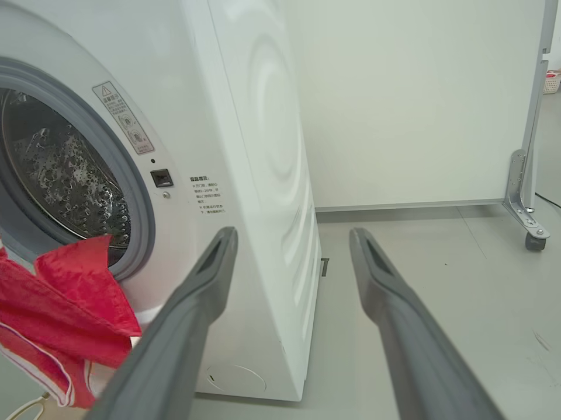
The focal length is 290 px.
### The surface at x=4, y=147 — depth in centimetres?
44.0 cm

### For this image, determine the depth of the surface at x=443, y=108. Measure in centimetres.
79.8 cm

### What is the distance between the camera and the surface at x=440, y=272 in centimetres?
75.7 cm

